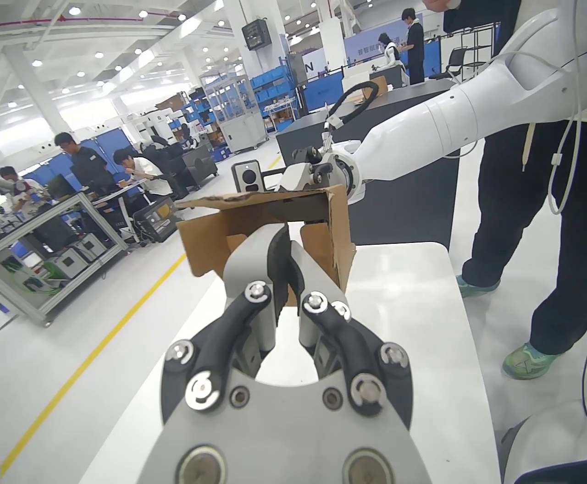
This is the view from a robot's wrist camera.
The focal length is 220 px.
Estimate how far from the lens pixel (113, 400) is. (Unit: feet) I'd say 3.9 feet.
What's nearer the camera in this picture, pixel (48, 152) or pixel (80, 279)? That would be pixel (80, 279).
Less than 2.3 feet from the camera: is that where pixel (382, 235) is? no
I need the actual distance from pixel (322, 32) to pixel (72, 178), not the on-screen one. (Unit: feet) It comes to 21.8 feet.
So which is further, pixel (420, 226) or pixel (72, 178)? I'd go with pixel (72, 178).
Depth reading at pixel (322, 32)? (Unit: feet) The depth is 18.0 feet.
